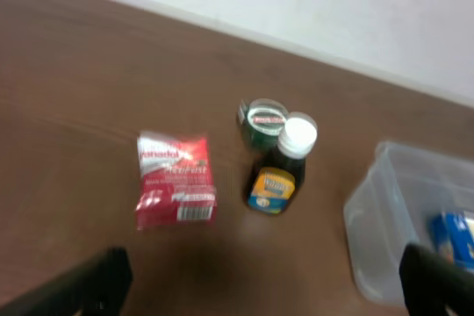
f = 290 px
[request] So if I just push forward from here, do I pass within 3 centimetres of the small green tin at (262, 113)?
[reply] no
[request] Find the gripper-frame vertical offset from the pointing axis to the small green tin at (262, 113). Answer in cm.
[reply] You'd move 4.1 centimetres down.
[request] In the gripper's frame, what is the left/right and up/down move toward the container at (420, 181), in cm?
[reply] It's 17.4 centimetres right and 8.2 centimetres down.
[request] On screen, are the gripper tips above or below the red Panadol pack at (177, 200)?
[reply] The gripper tips appear below the red Panadol pack at (177, 200) in the photo.
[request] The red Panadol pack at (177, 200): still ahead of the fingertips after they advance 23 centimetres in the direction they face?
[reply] no
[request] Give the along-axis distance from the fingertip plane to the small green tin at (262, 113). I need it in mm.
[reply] Approx. 295 millimetres.
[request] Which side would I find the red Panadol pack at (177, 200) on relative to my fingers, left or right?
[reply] Hmm, left.
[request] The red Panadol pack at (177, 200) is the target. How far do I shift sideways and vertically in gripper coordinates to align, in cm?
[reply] Go 6.9 centimetres left and 6.9 centimetres down.
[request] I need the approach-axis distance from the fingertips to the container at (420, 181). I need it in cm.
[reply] That'd be 19.0 centimetres.
